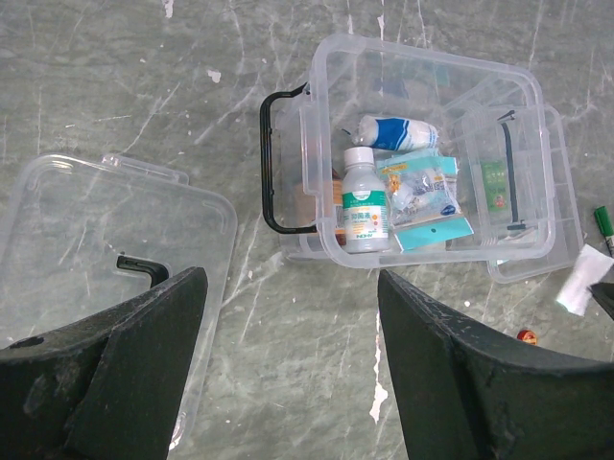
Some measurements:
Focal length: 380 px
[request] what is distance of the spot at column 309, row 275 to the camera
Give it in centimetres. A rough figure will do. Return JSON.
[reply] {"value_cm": 37}
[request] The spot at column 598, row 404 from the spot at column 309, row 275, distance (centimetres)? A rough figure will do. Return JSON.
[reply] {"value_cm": 32}
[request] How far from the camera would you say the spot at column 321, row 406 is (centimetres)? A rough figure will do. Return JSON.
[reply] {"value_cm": 36}
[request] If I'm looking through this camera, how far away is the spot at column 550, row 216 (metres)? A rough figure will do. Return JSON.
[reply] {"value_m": 0.32}
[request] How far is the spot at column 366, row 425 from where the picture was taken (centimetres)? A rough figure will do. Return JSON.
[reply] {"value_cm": 37}
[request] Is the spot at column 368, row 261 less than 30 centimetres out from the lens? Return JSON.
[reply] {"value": true}
